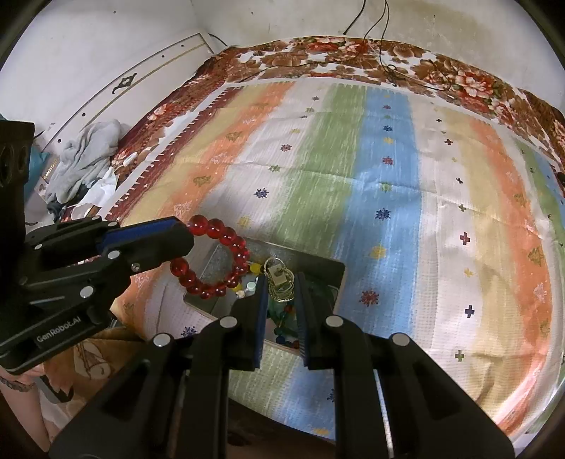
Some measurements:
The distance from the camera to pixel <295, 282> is 114 mm.
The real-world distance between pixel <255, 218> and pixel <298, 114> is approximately 300 mm.
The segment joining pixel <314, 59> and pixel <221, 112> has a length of 464 mm.
